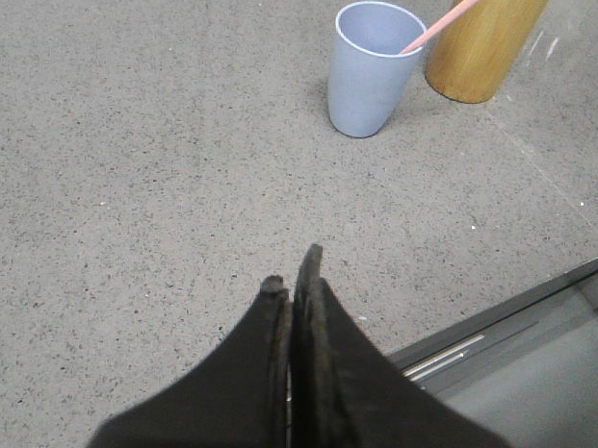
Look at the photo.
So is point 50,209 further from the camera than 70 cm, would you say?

nope

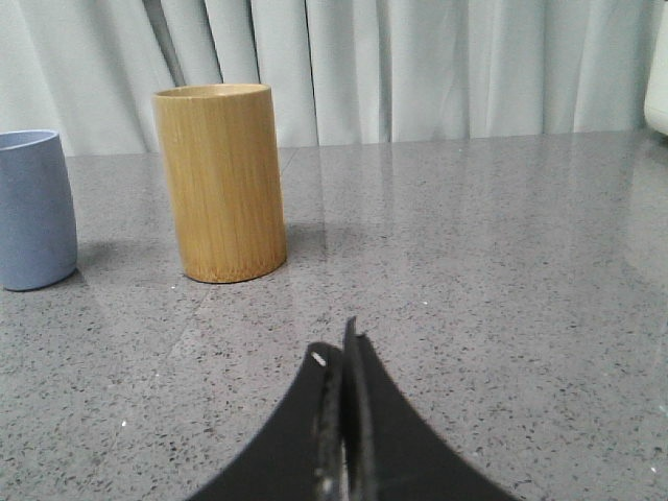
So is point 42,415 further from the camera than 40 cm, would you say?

nope

